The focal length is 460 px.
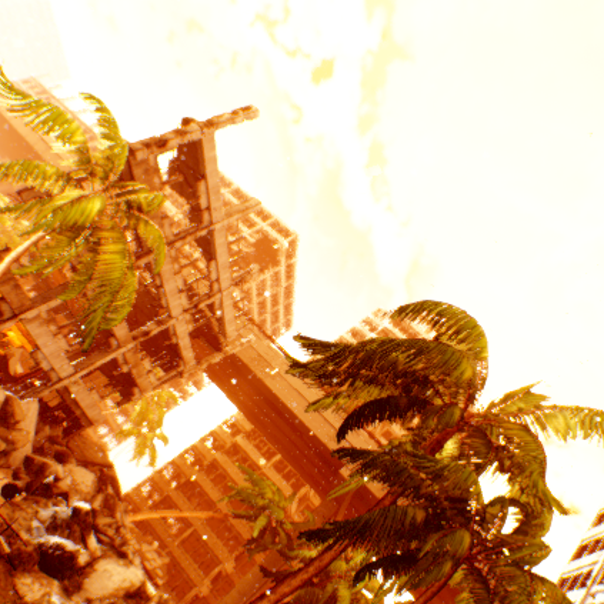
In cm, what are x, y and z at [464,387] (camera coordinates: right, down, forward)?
(387, 205, 1032)

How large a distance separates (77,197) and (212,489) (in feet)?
148

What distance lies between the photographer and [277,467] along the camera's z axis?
59152mm

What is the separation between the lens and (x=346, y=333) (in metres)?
71.7

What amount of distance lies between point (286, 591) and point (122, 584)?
887cm

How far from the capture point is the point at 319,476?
4156cm

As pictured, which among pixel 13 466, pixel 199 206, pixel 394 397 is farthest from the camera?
pixel 199 206

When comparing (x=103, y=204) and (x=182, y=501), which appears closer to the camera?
(x=103, y=204)

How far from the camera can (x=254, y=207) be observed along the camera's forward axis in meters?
25.0

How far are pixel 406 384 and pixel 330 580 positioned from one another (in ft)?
67.0

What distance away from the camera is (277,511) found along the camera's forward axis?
2732 cm

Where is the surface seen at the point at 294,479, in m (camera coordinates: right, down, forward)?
(-0.65, 20.52, 51.45)

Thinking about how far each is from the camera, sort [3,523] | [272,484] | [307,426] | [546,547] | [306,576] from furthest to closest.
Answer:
1. [307,426]
2. [272,484]
3. [3,523]
4. [306,576]
5. [546,547]

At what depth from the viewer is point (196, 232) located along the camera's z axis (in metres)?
23.3

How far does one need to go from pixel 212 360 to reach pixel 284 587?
935 inches

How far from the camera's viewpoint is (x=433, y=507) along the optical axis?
8.35 metres

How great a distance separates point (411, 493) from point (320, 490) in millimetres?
38020

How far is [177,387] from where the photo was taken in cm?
7759

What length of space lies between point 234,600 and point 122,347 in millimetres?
20967

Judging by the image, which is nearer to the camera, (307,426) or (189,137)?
(189,137)

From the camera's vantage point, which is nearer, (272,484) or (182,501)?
(272,484)

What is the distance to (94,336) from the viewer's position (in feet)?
40.3

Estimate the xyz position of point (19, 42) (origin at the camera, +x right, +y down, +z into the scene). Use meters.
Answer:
(-14.22, -13.11, 26.28)
